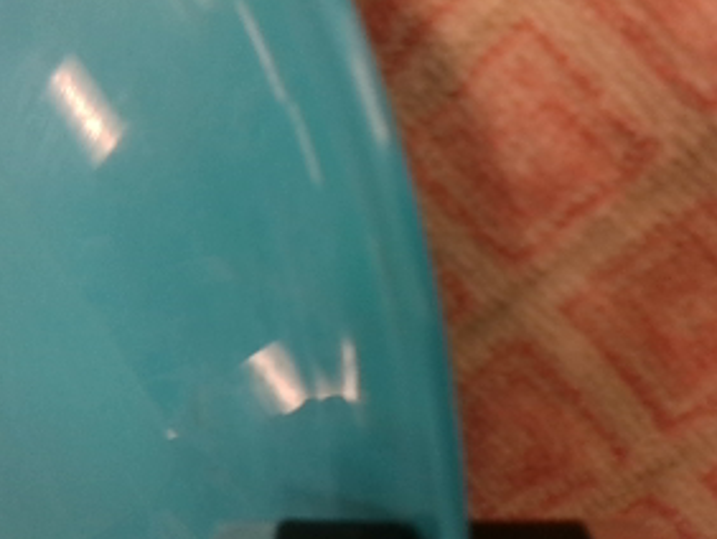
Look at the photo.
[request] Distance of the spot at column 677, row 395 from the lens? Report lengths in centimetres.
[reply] 7.4 centimetres
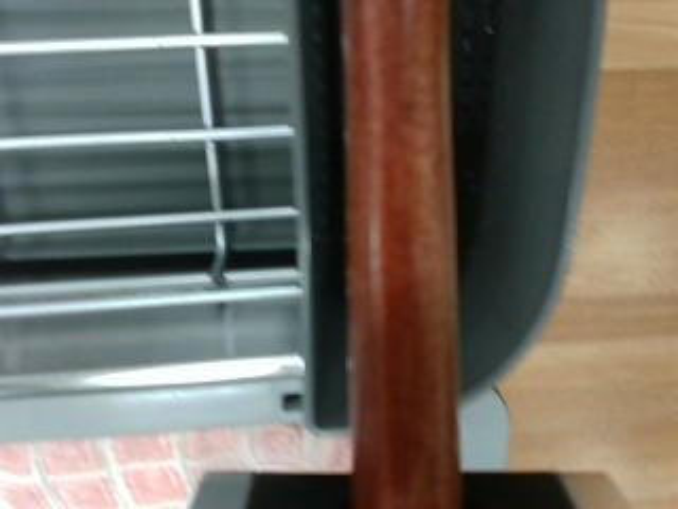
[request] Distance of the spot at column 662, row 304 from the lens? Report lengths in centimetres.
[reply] 32.1 centimetres
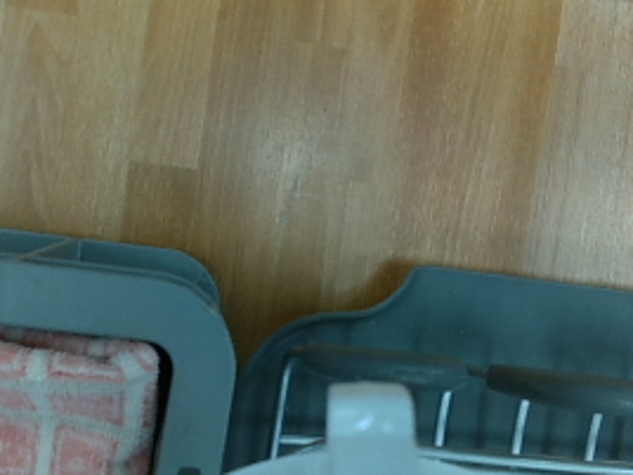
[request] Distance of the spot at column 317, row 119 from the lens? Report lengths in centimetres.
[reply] 30.5 centimetres
